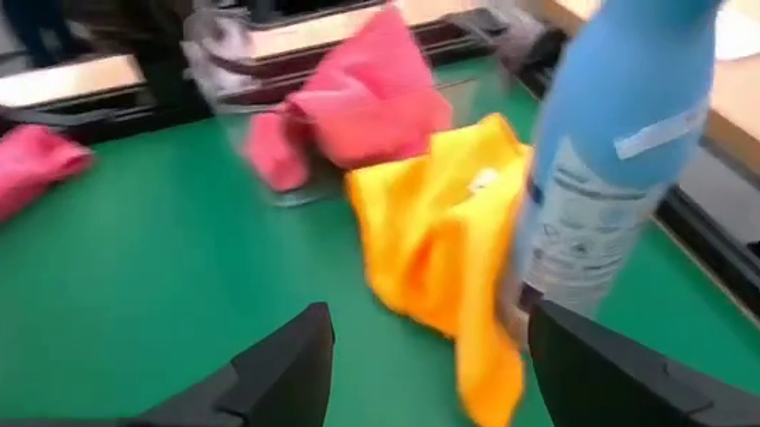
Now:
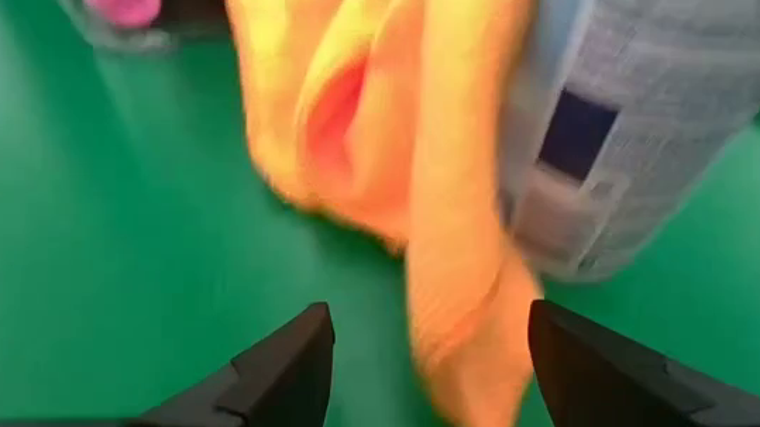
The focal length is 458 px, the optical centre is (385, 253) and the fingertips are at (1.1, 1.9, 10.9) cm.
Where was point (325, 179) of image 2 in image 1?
[411, 298]
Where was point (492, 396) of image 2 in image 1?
[496, 411]
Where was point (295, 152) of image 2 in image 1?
[395, 283]
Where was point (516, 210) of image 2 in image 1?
[509, 325]
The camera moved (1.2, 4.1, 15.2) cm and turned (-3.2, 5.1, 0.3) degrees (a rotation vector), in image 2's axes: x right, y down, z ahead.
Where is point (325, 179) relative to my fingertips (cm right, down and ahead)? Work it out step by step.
Same point in image 1: (411, 298)
Lens distortion: small
Without the rotation = (411, 298) rotated by (3.2, -5.1, -0.3) degrees = (370, 272)
Shift in y = 272 - 179 = 93 px
Pixels from centre = 272 - 253 = 19 px
Depth = (focal length × move down - pixels from centre × move ahead) / shift = (458 × 4.1 - 19 × 15.2) / 93 = (1877.8 - 288.8) / 93 = 1589 / 93 = 17.1 cm
Right of the camera = (x - centre x) × depth / focal length = (325 - 385) × 17.1 / 458 = -2.2 cm
Down from the camera = (y - centre y) × depth / focal length = (179 - 253) × 17.1 / 458 = -2.8 cm
Offset = (right, down, depth) - fingertips = (-2.2, -2.8, 17.1) - (1.1, 1.9, 10.9) = (-3.3, -4.7, 6.2) cm
If I closed now, would that point be between the fingertips? no
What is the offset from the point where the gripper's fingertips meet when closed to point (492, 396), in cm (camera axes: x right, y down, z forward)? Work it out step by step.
Same point in image 1: (496, 411)
Lens distortion: small
Without the rotation = (496, 411) rotated by (3.2, -5.1, -0.3) degrees = (453, 380)
Shift in x = 453 - 492 = -39 px
Pixels from centre = 453 - 385 = 68 px
Depth = (focal length × move right - pixels from centre × move ahead) / shift = (458 × 1.2 - 68 × 15.2) / (-39) = (549.6 - 1033.6) / (-39) = -484 / (-39) = 12.4 cm
Right of the camera = (x - centre x) × depth / focal length = (492 - 385) × 12.4 / 458 = 2.9 cm
Down from the camera = (y - centre y) × depth / focal length = (396 - 253) × 12.4 / 458 = 3.9 cm
Offset = (right, down, depth) - fingertips = (2.9, 3.9, 12.4) - (1.1, 1.9, 10.9) = (1.8, 2.0, 1.5) cm
If I closed now, would that point be between the fingertips? no
